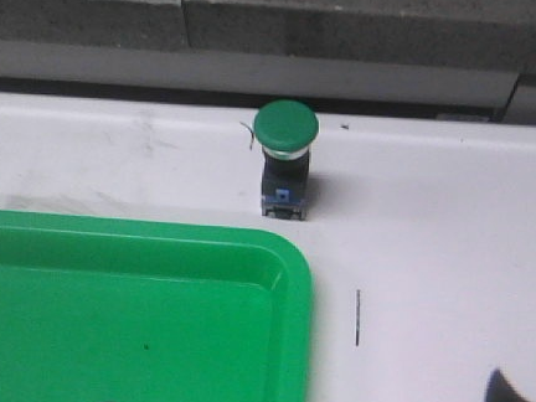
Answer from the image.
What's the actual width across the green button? 0.037 meters
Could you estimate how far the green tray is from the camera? 0.367 meters
